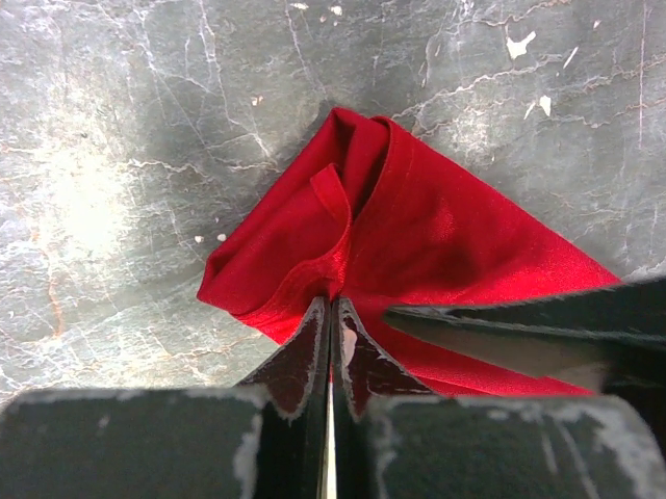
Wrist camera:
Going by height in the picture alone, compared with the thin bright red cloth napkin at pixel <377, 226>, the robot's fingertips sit lower.
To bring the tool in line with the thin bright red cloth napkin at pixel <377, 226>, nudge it right.
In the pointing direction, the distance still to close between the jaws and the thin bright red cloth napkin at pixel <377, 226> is 2 centimeters.
